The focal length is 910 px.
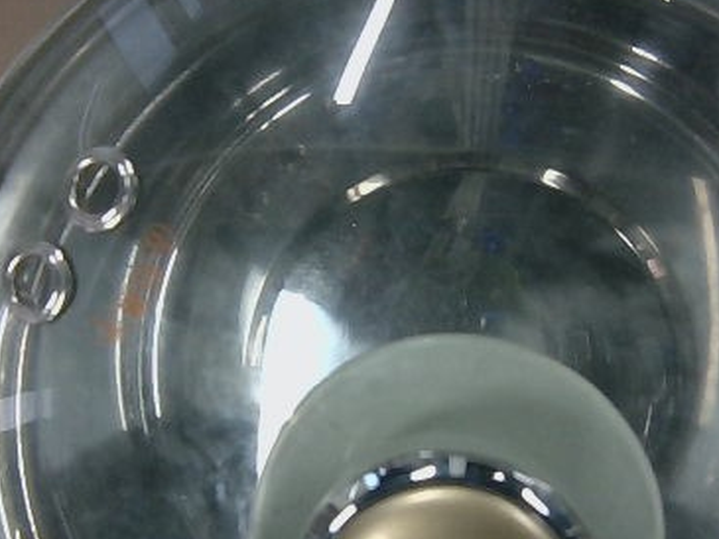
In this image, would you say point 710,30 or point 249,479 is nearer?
point 710,30

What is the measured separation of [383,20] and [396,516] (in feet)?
0.417

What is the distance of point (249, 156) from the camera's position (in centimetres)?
23.5

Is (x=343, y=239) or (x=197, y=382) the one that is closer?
(x=197, y=382)

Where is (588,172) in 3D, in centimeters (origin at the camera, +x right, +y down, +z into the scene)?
(6.4, -2.7, 25.5)

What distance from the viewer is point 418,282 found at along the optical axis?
0.272 m

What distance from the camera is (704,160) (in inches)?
9.12

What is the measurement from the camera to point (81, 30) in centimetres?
18.4

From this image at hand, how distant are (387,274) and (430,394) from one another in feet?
0.444

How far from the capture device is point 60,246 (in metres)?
0.203

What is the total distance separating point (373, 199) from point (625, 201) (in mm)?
72

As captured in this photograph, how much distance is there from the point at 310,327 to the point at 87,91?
0.108 meters

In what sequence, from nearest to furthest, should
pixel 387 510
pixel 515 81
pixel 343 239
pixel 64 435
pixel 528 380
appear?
1. pixel 387 510
2. pixel 528 380
3. pixel 64 435
4. pixel 515 81
5. pixel 343 239

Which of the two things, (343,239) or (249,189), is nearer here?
(249,189)

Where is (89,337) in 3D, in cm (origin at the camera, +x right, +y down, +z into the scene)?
(-6.3, 1.6, 21.7)

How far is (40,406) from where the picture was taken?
21.0 cm

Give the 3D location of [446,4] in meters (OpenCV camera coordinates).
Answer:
(0.020, -0.060, 0.207)

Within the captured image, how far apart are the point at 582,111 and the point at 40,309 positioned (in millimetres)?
143

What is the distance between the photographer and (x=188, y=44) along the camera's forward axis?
19.5 cm

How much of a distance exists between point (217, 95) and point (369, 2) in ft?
0.130

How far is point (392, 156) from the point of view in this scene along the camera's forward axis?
26.1cm

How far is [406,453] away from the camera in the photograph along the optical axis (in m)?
0.125

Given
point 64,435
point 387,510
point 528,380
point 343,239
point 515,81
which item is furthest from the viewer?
point 343,239
